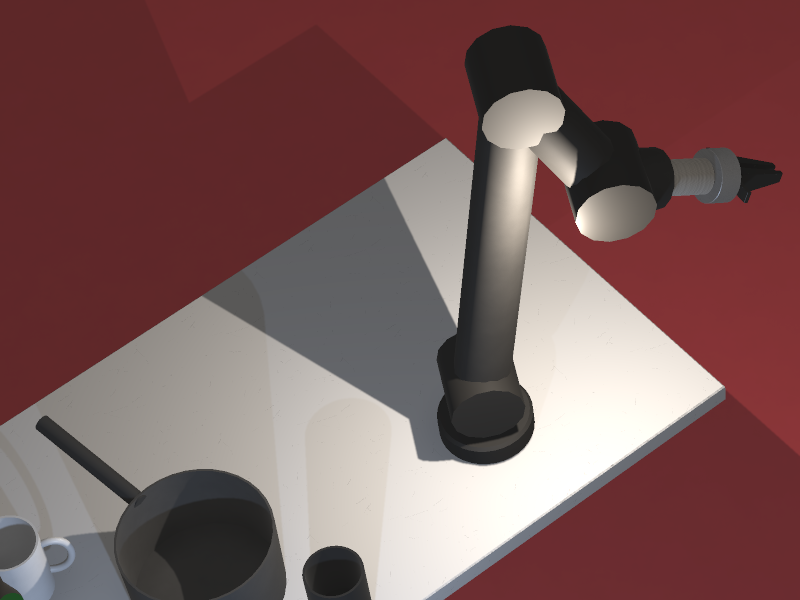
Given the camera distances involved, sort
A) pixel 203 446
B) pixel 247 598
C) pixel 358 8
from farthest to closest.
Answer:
pixel 358 8, pixel 203 446, pixel 247 598

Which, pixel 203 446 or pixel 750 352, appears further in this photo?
pixel 750 352

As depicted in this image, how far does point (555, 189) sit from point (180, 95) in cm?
73.8

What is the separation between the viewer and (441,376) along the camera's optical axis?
3518mm

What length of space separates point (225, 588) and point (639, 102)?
175.3cm

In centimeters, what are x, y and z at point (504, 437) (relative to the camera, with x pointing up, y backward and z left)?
(-17.5, -352.6, -13.3)

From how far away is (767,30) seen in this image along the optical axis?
5.008 metres

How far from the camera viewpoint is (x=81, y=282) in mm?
4816

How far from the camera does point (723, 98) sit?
4916mm

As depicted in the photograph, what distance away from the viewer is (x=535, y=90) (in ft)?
9.992

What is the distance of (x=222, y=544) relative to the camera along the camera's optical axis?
3.509 meters

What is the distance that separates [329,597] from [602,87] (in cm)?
184.8

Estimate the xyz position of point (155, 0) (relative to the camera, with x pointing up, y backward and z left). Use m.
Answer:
(0.565, -5.236, 0.461)

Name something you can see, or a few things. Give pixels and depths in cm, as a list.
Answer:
- pot (188, 532): 352.7 cm

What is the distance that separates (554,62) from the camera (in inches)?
197.55

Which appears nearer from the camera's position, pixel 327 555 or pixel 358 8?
pixel 327 555

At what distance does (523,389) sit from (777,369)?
3.481ft

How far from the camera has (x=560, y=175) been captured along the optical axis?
314.5 centimetres
